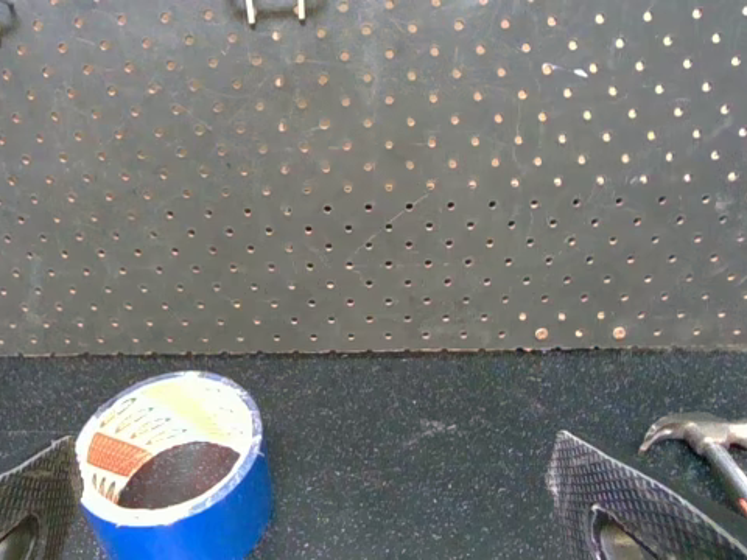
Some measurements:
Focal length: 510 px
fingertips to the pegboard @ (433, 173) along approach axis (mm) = 235
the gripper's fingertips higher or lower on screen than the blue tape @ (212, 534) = higher
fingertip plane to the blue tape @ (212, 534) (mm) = 65
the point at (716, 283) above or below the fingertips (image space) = above
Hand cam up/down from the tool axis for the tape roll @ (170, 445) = down
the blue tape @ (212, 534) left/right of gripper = left
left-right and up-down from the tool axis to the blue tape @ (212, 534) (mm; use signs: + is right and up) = (-45, -122)
